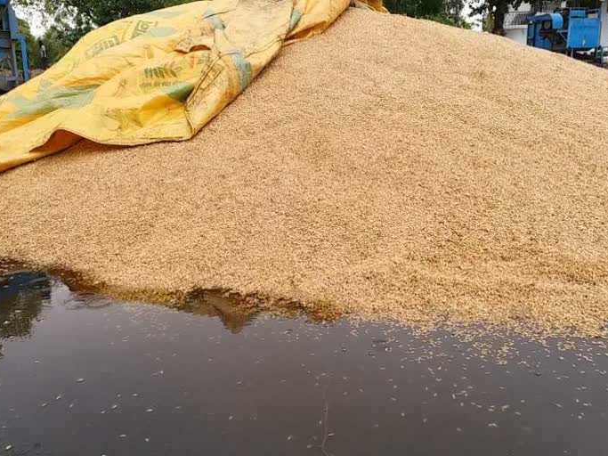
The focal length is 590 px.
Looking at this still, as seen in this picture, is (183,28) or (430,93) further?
(183,28)

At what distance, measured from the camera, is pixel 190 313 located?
240 cm

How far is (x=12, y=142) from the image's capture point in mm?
4280

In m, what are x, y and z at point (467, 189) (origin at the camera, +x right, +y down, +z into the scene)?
(0.86, -0.20, 3.11)

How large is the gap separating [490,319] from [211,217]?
1.52 m

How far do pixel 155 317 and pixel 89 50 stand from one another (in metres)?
3.51

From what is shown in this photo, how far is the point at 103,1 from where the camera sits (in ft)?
37.6

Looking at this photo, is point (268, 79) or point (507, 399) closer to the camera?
point (507, 399)

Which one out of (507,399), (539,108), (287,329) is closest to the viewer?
(507,399)

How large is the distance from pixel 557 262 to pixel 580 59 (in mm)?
15437

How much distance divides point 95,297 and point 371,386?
137cm

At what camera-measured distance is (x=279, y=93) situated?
417 centimetres

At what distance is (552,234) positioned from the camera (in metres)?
2.80

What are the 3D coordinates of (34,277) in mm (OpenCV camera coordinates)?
(-1310, 240, 2827)

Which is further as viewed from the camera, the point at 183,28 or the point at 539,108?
the point at 183,28

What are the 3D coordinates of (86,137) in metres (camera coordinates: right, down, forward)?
(-1.48, -0.62, 3.97)

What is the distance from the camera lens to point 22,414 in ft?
5.77

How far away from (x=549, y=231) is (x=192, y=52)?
112 inches

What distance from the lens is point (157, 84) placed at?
4293 millimetres

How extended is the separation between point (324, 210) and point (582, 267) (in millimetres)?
1228

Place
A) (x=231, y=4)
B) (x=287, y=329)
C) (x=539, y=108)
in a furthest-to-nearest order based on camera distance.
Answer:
1. (x=231, y=4)
2. (x=539, y=108)
3. (x=287, y=329)

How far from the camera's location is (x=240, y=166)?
11.5 ft

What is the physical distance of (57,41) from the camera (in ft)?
67.0
